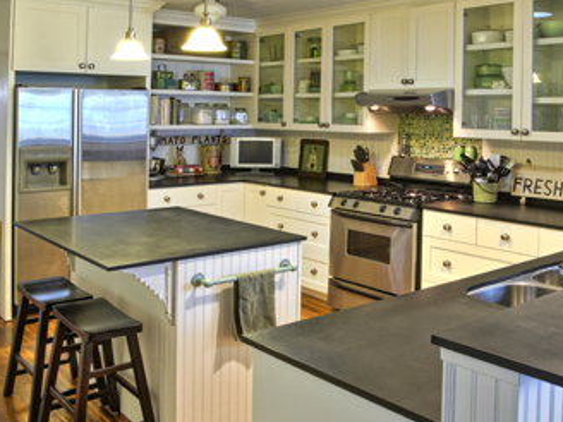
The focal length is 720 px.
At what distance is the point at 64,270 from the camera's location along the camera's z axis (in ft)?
16.8

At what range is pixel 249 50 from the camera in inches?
255

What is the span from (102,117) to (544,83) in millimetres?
2984

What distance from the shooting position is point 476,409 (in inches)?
46.9

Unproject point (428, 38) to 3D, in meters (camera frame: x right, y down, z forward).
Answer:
(0.98, -1.15, 4.81)

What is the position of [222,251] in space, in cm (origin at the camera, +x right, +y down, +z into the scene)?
(-24, 17, 292)

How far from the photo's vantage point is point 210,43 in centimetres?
319

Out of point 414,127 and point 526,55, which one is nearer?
point 526,55

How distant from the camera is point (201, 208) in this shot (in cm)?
579

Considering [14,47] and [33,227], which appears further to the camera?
[14,47]

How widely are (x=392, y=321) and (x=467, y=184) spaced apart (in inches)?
126

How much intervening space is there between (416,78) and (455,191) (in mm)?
838

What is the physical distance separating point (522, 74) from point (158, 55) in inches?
116

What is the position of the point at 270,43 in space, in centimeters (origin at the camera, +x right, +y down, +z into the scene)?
(-9, -144, 627)

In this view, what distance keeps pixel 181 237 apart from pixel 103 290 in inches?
23.0

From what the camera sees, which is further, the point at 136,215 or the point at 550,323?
the point at 136,215

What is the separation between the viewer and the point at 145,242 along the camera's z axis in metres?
3.05

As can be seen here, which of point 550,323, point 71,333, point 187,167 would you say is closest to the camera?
point 550,323

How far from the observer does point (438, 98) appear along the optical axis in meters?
4.69

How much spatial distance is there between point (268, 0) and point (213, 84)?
139 cm

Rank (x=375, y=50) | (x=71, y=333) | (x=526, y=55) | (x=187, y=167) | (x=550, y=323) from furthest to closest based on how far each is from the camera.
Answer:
(x=187, y=167), (x=375, y=50), (x=526, y=55), (x=71, y=333), (x=550, y=323)

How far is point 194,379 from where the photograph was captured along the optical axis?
2996mm

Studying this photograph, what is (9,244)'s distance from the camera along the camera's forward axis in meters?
5.06
